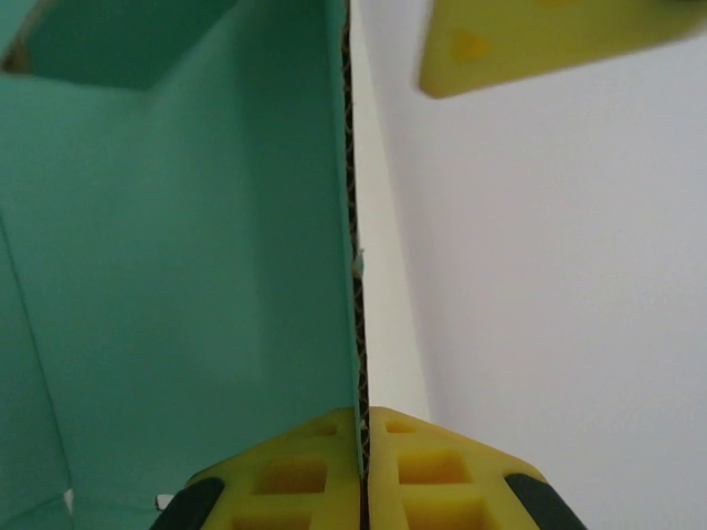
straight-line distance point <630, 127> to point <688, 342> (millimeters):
197
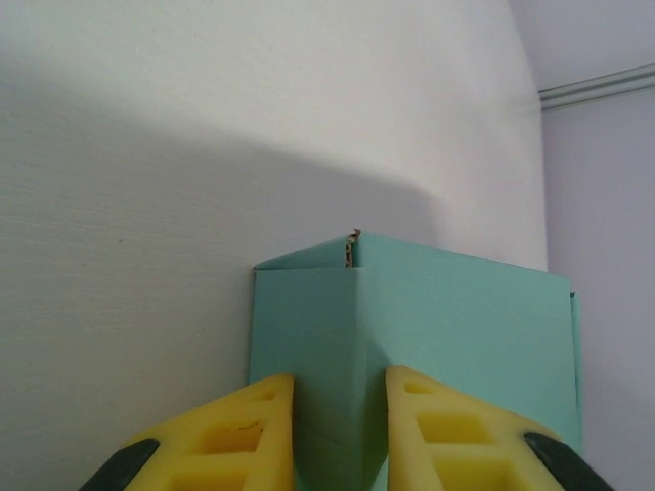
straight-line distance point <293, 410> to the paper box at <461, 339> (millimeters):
63
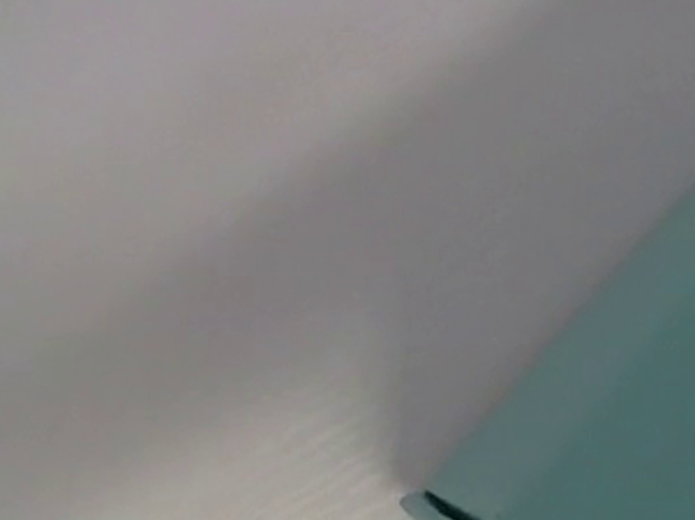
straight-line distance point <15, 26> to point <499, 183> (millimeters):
146
